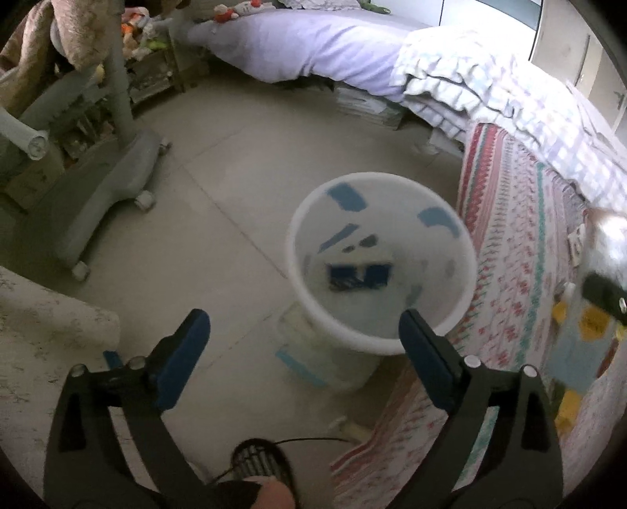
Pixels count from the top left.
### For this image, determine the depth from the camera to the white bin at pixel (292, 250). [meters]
0.202 meters, roughly.

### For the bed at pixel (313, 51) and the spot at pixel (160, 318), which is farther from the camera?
The bed at pixel (313, 51), by depth.

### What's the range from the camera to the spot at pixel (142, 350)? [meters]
0.422 meters or so.

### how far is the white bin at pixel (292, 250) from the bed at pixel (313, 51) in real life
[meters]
Best guess: 0.688 meters.

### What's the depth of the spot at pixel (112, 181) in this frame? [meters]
Around 0.545 meters.

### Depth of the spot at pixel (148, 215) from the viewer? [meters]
Around 0.605 meters.

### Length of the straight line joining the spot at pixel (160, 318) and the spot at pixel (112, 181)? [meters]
I get 0.453 meters.

